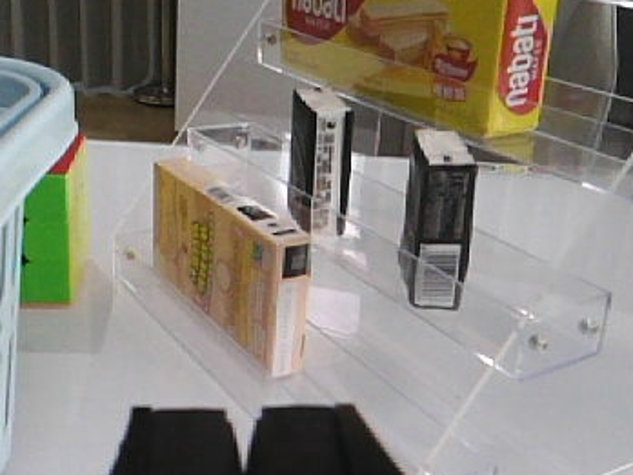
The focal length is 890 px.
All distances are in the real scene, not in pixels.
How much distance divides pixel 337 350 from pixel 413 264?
134mm

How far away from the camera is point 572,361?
16.02 inches

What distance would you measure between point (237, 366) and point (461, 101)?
0.194 metres

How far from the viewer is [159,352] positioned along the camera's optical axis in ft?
1.736

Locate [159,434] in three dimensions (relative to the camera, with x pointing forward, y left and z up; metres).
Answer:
(0.104, 0.018, -0.023)

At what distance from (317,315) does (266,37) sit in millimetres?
194

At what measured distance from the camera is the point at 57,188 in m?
0.536

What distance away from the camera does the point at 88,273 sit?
614 mm

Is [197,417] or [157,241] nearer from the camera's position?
[197,417]

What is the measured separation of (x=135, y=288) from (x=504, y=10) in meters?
0.300

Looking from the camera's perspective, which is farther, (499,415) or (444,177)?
(499,415)

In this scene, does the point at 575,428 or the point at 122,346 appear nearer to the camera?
the point at 575,428

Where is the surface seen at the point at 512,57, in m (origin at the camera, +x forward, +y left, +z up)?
(0.457, -0.096, 0.089)

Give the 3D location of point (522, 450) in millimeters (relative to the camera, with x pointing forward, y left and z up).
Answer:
(473, -104, -109)

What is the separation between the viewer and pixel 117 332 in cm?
54.5

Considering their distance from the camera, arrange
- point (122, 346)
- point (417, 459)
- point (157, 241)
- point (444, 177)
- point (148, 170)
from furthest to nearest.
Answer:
point (148, 170)
point (157, 241)
point (122, 346)
point (417, 459)
point (444, 177)

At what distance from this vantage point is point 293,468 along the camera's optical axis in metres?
0.101

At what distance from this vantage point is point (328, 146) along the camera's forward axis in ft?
1.621

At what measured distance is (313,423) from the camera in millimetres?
110

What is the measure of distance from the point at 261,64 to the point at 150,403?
260 mm

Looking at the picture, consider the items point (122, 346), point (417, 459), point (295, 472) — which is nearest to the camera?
point (295, 472)

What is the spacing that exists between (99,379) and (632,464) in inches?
11.07

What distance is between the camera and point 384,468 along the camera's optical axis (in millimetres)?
100
